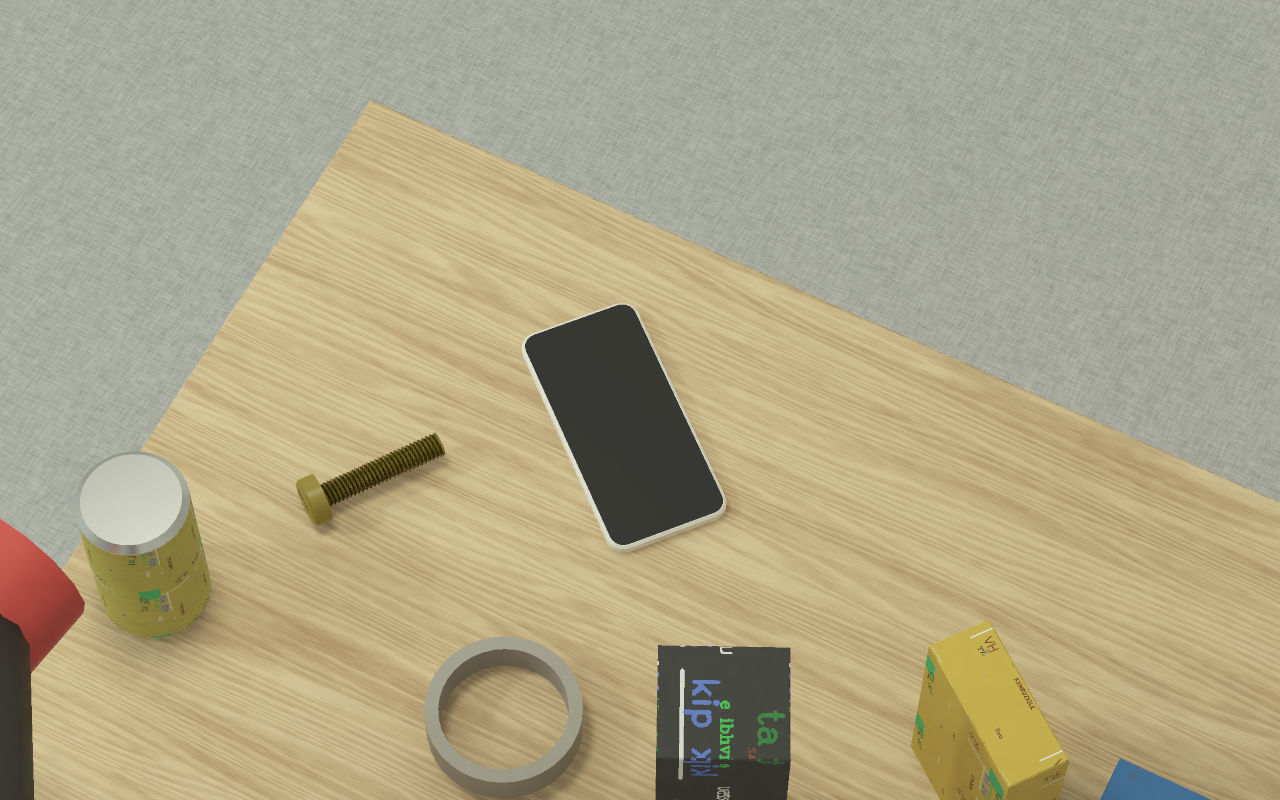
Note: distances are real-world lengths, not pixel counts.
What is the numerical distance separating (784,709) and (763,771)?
1.36 inches

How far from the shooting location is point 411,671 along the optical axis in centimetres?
208.8

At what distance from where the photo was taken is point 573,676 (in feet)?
6.761

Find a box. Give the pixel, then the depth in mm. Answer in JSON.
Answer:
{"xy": [983, 724], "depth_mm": 1917}

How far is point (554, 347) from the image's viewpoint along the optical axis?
2.183 m

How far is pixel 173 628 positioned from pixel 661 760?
378 millimetres

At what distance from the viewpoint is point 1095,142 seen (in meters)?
3.363

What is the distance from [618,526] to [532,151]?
1.274 m

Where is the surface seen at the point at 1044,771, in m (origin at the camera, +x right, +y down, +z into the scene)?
(0.218, 0.201, 1.905)

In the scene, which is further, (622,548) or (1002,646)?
(622,548)

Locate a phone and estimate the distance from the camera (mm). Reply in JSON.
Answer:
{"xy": [623, 427], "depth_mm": 2157}

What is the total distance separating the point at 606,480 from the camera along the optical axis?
7.019 ft

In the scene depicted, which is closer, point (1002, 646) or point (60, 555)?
point (1002, 646)

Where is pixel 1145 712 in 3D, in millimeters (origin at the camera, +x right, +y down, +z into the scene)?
(298, 184, 2077)

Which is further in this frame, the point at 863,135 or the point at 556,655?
the point at 863,135

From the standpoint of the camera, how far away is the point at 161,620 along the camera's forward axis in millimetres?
2073

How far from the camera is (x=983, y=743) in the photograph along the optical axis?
1913mm

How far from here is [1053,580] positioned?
2.118 metres

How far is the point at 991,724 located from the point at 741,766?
0.153 m
